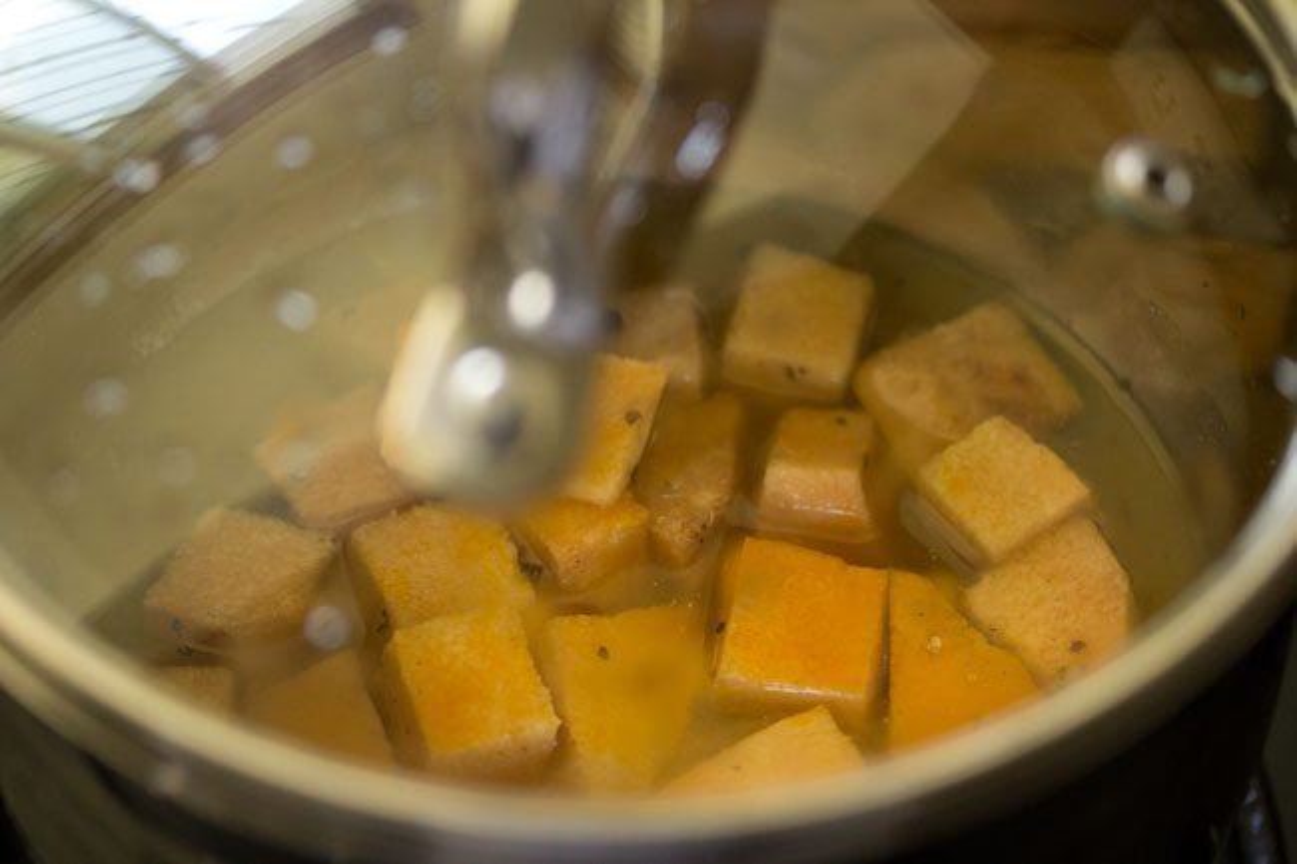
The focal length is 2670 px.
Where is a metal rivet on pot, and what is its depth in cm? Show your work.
Location: (1146, 184)
Endpoints: (1106, 154), (1186, 216)
Size in the image = √((1186 − 1106)² + (216 − 154)²) = 101 px
True size ≈ 1.6 cm
Distance = focal length × true size / size in the image = 2670 × 1.6 / 101 = 42.3 cm
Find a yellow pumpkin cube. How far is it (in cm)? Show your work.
Location: (962, 384)
Endpoints: (861, 400), (1056, 368)
Size in the image = √((1056 − 861)² + (400 − 368)²) = 198 px
True size ≈ 3.3 cm
Distance = focal length × true size / size in the image = 2670 × 3.3 / 198 = 44.5 cm
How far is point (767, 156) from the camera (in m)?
0.478
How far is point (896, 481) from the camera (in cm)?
43.4
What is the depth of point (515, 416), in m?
0.329
